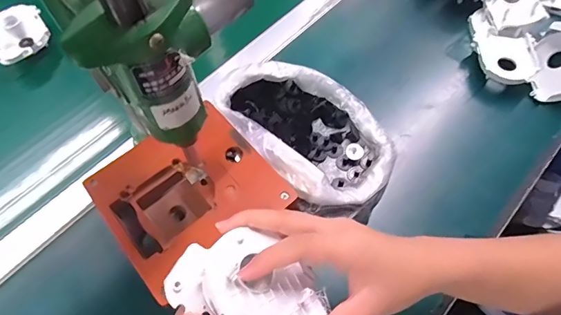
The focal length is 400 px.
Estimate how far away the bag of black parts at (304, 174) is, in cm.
45.5
